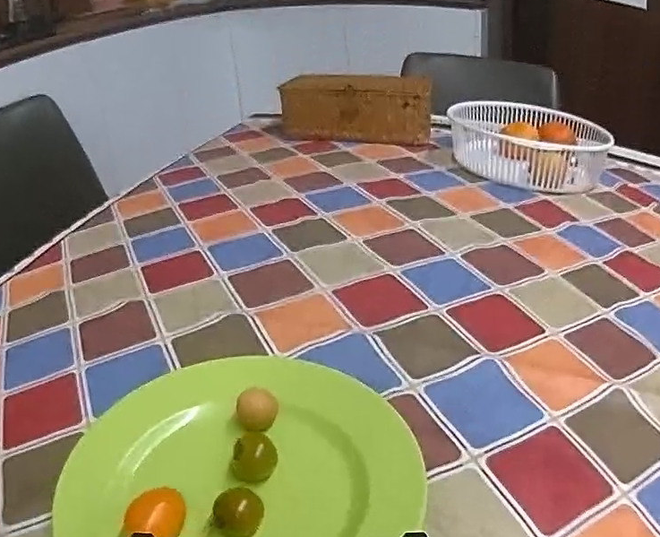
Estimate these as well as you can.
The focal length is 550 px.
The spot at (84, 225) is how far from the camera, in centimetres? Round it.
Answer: Its depth is about 69 centimetres.
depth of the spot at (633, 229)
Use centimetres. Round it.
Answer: Looks like 65 centimetres.
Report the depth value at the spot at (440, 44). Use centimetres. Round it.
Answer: 179 centimetres from the camera.
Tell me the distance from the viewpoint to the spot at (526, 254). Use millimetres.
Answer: 572 millimetres, roughly.
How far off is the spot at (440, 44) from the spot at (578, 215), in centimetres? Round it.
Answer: Close to 132 centimetres.
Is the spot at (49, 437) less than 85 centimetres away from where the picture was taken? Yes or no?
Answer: yes
